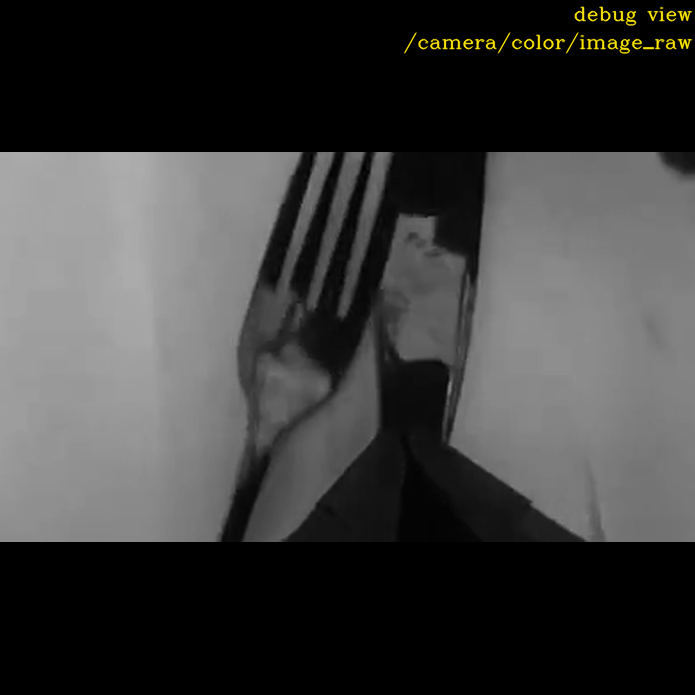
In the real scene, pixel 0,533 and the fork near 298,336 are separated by 7.2cm, point to point.
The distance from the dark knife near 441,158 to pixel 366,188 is 1.7cm.
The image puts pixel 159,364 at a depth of 11.9cm.
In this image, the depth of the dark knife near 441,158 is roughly 12.3cm.
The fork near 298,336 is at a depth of 11.9cm.
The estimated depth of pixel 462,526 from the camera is 7.0cm.
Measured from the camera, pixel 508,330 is 12.0cm away.
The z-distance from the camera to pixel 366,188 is 12.2cm.
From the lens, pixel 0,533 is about 11.6cm away.
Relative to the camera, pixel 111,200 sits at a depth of 12.2cm.
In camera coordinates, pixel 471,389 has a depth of 11.9cm.
